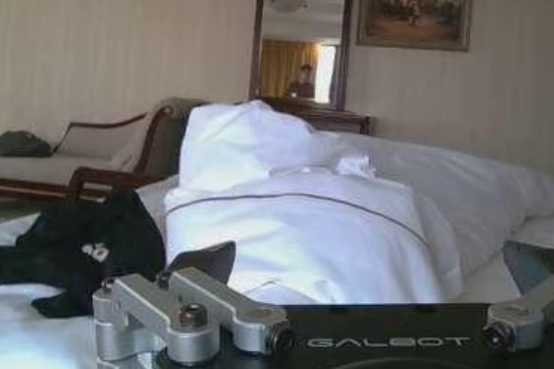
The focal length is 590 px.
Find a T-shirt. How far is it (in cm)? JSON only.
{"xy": [76, 253], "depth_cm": 99.2}
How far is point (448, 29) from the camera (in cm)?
410.0
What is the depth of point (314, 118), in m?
3.793
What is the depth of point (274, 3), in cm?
422.5
